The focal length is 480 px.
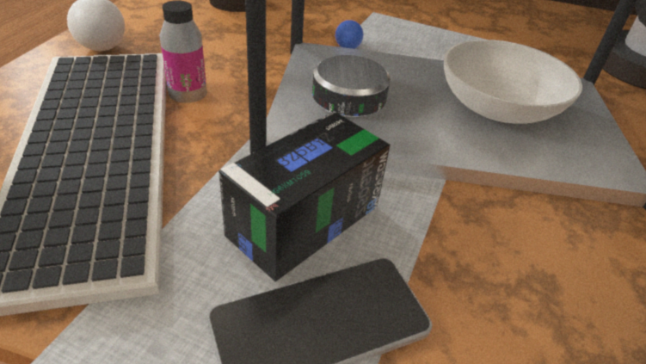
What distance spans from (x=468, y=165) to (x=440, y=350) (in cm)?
19.7

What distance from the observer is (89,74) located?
1.786ft

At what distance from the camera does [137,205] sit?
39.7 cm

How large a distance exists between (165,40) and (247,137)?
0.132m

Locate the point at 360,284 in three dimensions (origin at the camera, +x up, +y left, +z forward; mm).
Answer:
(-78, -29, 365)

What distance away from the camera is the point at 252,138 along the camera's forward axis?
46.5 cm

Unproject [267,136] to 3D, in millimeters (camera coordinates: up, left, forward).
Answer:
(46, 56, 482)

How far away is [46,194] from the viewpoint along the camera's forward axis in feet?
1.310

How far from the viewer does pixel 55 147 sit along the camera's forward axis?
0.444 metres

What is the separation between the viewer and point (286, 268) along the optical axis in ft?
1.219

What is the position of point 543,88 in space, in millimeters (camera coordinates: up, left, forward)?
(111, -261, 566)

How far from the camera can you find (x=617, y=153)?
505mm

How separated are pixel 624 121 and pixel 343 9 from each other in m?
0.448

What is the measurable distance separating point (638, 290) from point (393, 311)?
21.3 cm

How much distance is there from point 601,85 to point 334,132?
0.465 m

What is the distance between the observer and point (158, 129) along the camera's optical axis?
48.2cm

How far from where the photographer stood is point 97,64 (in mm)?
561
